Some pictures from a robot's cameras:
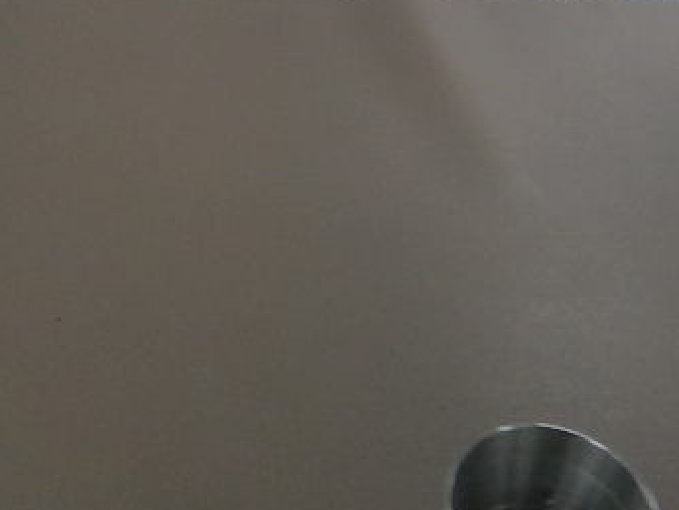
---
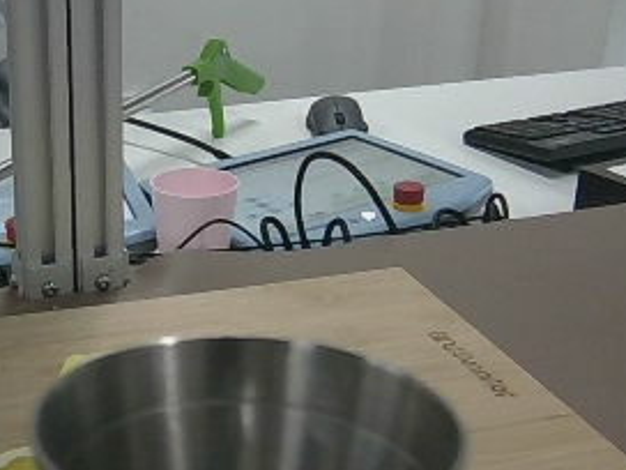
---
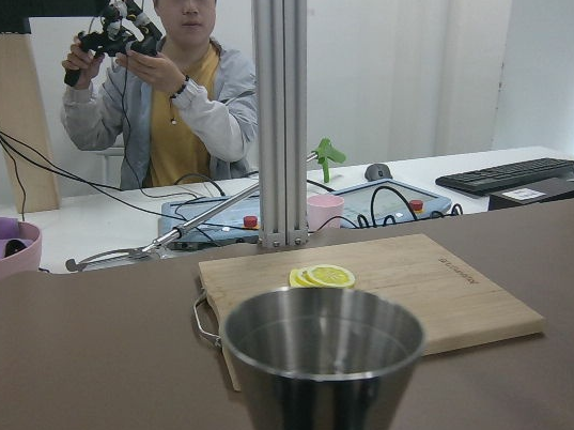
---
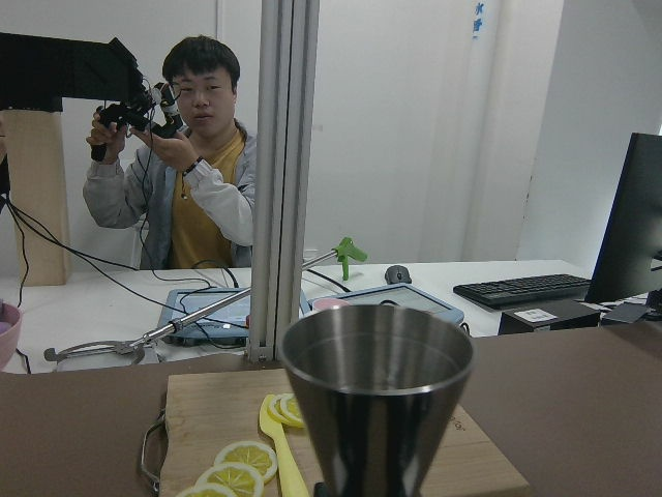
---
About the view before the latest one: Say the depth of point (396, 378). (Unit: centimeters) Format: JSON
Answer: {"estimate_cm": 12.9}
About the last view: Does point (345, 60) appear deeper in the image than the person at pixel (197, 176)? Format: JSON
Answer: {"estimate": true}
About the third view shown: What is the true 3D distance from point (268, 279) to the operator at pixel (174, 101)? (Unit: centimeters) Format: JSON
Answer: {"estimate_cm": 68.8}
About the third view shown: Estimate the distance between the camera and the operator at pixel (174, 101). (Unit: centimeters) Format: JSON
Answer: {"estimate_cm": 114.3}
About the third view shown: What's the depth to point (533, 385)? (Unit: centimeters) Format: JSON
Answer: {"estimate_cm": 44.3}
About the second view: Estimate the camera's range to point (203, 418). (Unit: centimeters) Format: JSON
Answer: {"estimate_cm": 17.6}
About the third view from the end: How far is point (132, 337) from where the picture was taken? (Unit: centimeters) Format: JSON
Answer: {"estimate_cm": 56.3}
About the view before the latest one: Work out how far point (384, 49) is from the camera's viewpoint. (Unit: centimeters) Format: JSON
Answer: {"estimate_cm": 279.0}
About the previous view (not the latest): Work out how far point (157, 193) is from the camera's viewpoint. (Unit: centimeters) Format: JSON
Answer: {"estimate_cm": 131.2}
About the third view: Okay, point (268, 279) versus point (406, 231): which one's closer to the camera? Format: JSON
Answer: {"estimate": "point (268, 279)"}
